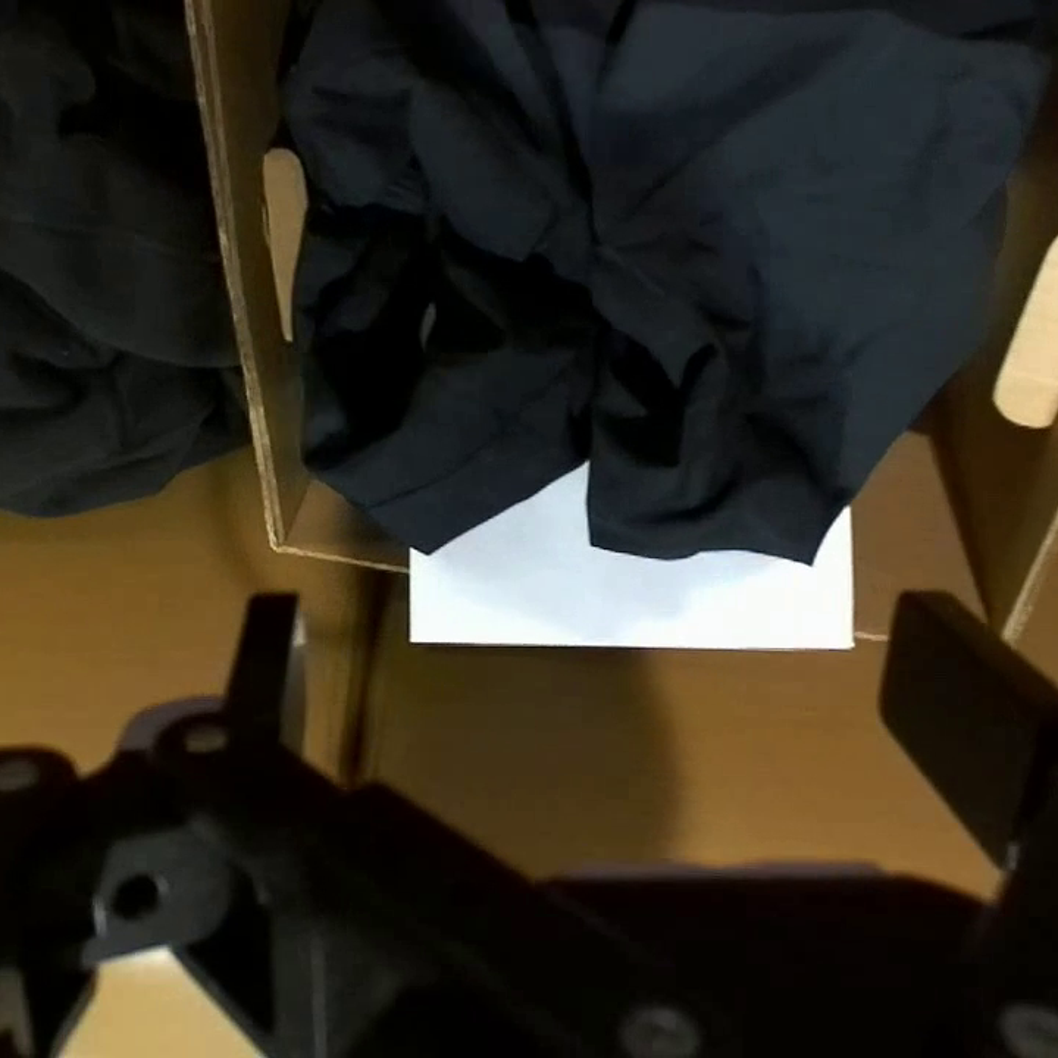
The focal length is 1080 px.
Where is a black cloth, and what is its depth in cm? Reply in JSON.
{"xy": [651, 240], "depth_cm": 45.2}
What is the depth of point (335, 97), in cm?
44.1
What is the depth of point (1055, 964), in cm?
7.5
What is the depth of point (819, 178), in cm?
43.3
